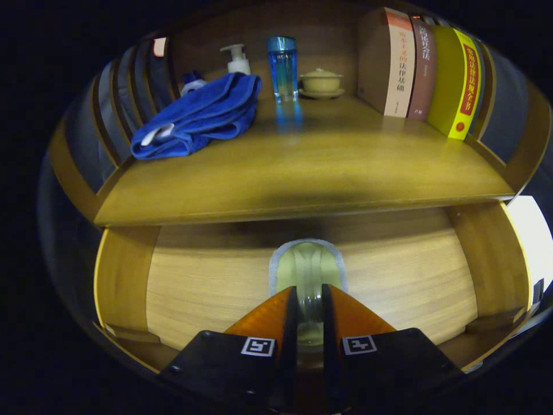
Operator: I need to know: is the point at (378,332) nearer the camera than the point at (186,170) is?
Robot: Yes.
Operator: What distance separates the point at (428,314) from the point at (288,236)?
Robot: 22.6 cm.
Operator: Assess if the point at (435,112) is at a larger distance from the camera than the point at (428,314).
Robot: Yes.
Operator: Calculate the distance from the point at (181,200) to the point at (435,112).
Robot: 35.5 cm.
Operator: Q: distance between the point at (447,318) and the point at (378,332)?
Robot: 19.8 cm.
